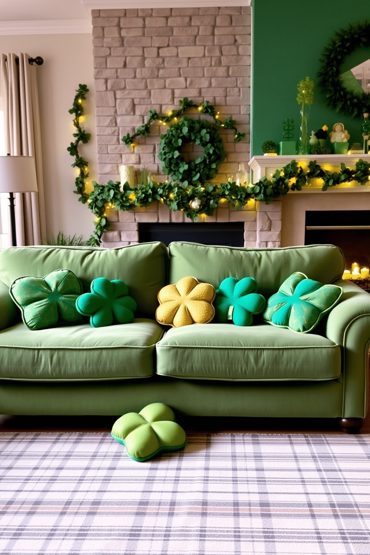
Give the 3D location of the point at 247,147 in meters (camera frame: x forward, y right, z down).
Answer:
(4.42, 0.58, -1.22)

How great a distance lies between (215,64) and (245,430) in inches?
134

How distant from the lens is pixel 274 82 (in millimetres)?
4145

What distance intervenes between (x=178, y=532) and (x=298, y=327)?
1070mm

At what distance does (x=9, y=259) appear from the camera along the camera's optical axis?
2684 millimetres

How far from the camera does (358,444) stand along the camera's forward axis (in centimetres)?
203

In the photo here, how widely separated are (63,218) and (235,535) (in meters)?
3.92

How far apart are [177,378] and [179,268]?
0.75 m

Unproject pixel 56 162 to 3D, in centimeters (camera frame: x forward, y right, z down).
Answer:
(479, -130, -116)

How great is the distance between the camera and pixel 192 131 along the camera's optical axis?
14.1 feet

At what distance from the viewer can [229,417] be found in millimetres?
2318

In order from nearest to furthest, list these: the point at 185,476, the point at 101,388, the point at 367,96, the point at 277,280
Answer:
the point at 185,476
the point at 101,388
the point at 277,280
the point at 367,96

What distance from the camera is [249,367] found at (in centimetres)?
204

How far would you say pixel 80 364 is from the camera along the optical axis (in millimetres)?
2074

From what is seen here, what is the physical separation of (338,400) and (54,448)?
1251 millimetres

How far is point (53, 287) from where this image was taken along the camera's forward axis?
2457 millimetres

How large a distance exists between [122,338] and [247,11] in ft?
11.5

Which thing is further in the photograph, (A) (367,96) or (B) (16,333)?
(A) (367,96)

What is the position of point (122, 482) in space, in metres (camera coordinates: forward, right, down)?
(1.76, -0.23, 0.76)

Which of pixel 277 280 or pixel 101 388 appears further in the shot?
pixel 277 280

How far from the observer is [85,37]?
4613mm

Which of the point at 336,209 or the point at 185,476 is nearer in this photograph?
the point at 185,476

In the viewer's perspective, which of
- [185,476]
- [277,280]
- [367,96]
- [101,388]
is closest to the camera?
[185,476]
